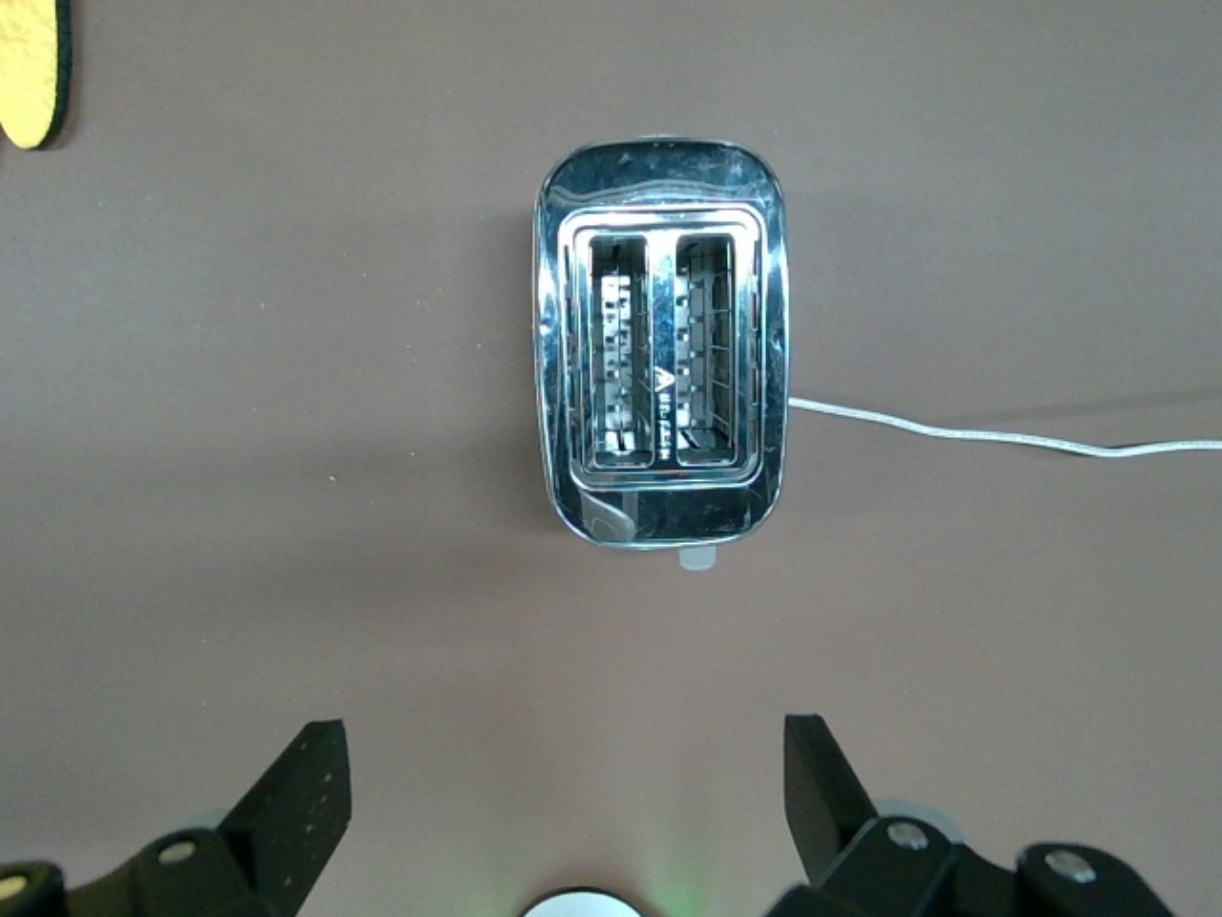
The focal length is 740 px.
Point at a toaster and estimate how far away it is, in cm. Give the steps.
Position in the image: (659, 339)
Endpoints: (662, 140), (662, 547)
Apparent size = 547 - 140 = 407 px
Real size ~ 24.5 cm
Distance = focal length * real size / apparent size = 740 * 24.5 / 407 = 44.5 cm
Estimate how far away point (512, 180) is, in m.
0.600
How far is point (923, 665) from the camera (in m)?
0.683
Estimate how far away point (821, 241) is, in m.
0.613
